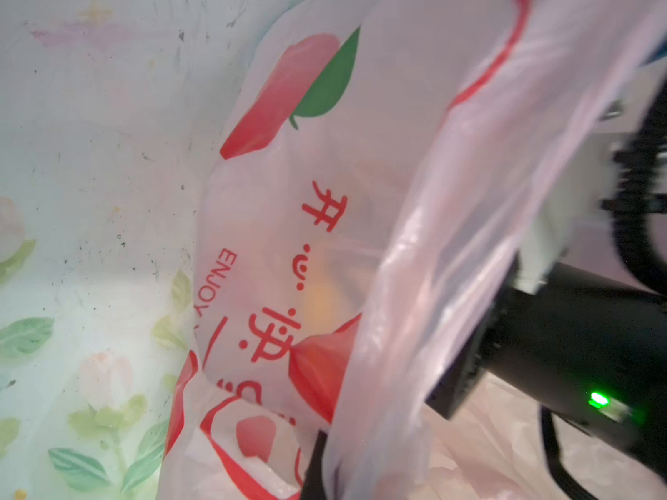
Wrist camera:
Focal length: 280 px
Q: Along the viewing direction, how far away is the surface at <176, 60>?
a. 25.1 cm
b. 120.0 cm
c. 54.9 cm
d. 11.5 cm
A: a
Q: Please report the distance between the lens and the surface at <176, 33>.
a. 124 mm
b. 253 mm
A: b
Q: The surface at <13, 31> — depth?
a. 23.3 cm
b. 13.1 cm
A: a
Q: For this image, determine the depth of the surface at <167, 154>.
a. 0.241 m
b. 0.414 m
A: a
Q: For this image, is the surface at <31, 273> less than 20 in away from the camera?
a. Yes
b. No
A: a
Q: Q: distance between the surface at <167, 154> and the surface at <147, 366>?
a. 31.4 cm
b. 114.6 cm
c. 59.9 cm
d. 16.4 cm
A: d
